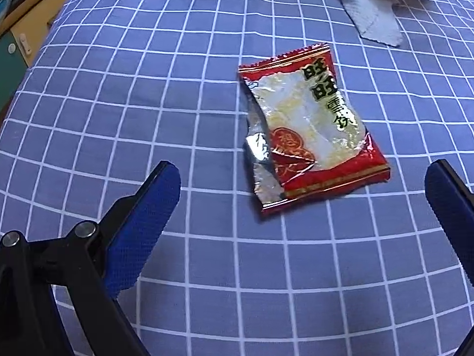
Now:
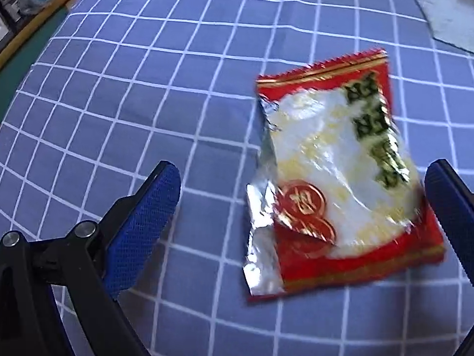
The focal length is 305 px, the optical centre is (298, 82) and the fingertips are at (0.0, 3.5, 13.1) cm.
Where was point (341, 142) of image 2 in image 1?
[305, 104]
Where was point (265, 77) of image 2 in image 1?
[244, 66]
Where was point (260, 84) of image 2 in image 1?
[241, 71]
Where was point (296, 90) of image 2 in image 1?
[268, 73]
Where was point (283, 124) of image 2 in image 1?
[263, 95]
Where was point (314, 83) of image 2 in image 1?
[280, 68]
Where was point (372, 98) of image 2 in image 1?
[322, 73]
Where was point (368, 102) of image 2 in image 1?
[320, 77]
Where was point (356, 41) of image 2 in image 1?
[304, 41]
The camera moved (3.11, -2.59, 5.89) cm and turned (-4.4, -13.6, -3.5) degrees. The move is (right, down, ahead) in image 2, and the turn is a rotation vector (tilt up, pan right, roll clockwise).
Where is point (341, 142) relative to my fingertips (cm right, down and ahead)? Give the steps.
In image 1: (305, 104)
Lens distortion: small
With the camera's turn undone = (305, 104) rotated by (4.4, 13.6, 3.5) degrees = (378, 83)
Parallax in y = 83 - 142 = -59 px
Pixels from centre = 83 - 82 = 1 px
Depth = (focal length · move down - pixels from centre · move ahead) / parallax = (305 · (-2.59) - 1 · 5.89) / (-59) = (-789.95 - 5.89) / (-59) = -795.84 / (-59) = 13.5 cm
Right of the camera = (x - centre x) · depth / focal length = (341 - 298) · 13.5 / 305 = 1.9 cm
Down from the camera = (y - centre y) · depth / focal length = (142 - 82) · 13.5 / 305 = 2.7 cm
From the fingertips = (right, down, depth) - fingertips = (1.9, 2.7, 13.5) - (0.0, 3.5, 13.1) = (1.9, -0.8, 0.4) cm
Between the fingers? maybe
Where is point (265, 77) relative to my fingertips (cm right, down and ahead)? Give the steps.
In image 1: (244, 66)
Lens distortion: small
With the camera's turn undone = (244, 66) rotated by (4.4, 13.6, 3.5) degrees = (319, 42)
Parallax in x = 319 - 265 = 54 px
Pixels from centre = 319 - 298 = 21 px
Depth = (focal length · move right - pixels from centre · move ahead) / parallax = (305 · 3.11 - 21 · 5.89) / 54 = (948.55 - 123.69) / 54 = 824.86 / 54 = 15.3 cm
Right of the camera = (x - centre x) · depth / focal length = (265 - 298) · 15.3 / 305 = -1.7 cm
Down from the camera = (y - centre y) · depth / focal length = (77 - 82) · 15.3 / 305 = -0.3 cm
From the fingertips = (right, down, depth) - fingertips = (-1.7, -0.3, 15.3) - (0.0, 3.5, 13.1) = (-1.7, -3.8, 2.2) cm
Between the fingers? no
